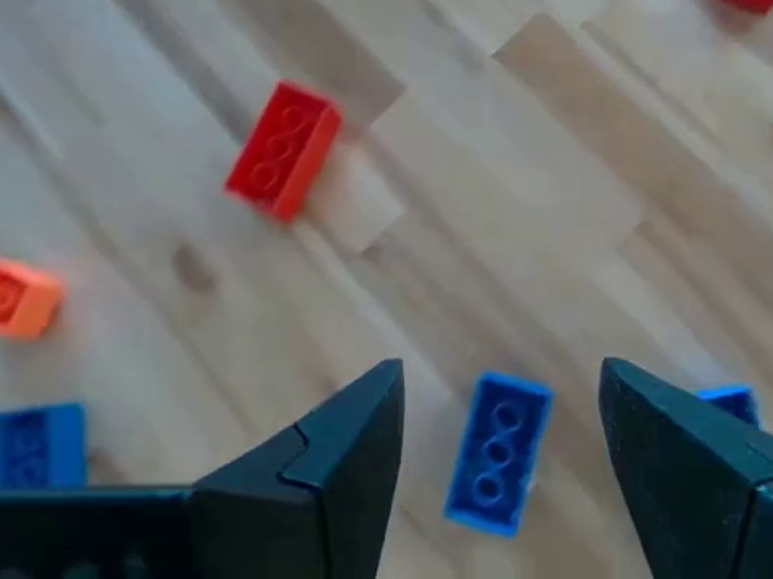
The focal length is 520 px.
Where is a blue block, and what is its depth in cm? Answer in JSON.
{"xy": [496, 451], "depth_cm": 23.4}
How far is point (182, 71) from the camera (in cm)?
29.9
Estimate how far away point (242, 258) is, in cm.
27.9
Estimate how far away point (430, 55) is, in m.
0.280
